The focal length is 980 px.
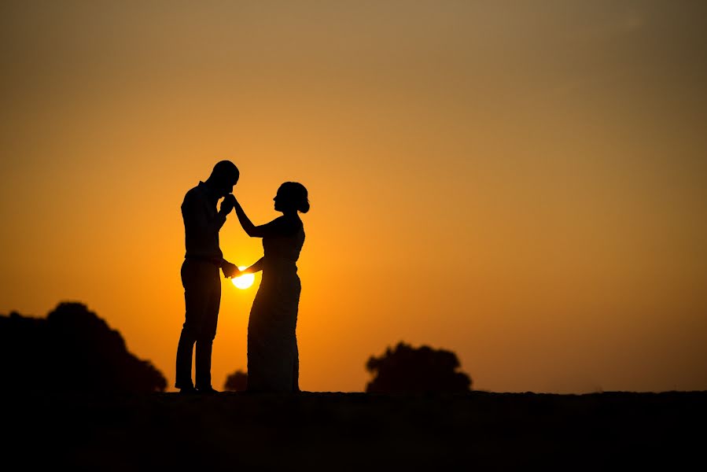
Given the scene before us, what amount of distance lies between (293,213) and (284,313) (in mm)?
1725

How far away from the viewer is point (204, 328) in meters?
15.8

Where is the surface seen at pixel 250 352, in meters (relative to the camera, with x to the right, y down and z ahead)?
(-1.75, 1.97, 16.59)

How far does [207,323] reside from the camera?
52.0ft

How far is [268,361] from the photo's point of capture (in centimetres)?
1648

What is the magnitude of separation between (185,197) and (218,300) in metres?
1.76

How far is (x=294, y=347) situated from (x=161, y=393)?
324 centimetres

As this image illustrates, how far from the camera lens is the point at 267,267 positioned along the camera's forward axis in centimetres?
1662

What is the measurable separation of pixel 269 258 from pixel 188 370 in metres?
2.37

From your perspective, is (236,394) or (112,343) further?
(112,343)

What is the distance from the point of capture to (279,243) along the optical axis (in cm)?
1642

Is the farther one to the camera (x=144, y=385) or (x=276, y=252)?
(x=144, y=385)

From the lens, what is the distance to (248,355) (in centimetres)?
1661

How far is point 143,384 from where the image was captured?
68.5 metres

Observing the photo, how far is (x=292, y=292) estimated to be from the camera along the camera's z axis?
54.8 ft

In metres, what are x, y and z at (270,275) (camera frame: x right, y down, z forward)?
(-1.40, 0.67, 16.56)

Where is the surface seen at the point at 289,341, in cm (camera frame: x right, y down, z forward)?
(-111, 180, 1673)

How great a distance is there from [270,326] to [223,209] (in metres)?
2.16

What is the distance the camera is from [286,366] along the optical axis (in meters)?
16.7

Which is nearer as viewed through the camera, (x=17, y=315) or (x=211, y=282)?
(x=211, y=282)

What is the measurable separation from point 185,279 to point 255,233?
5.10 ft
